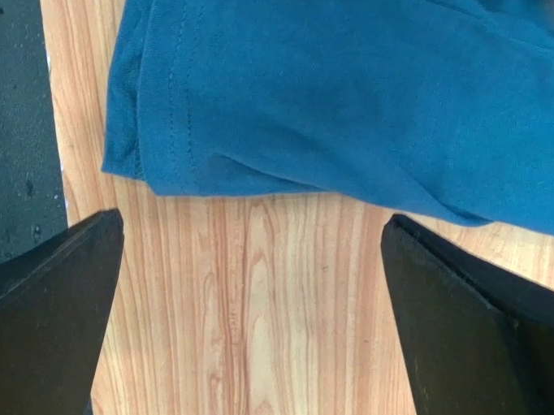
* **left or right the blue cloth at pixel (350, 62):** Right.
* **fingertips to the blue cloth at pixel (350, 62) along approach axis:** 0.070 m.
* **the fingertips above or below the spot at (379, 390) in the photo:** Above.
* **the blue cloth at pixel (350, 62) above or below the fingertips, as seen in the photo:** Above.
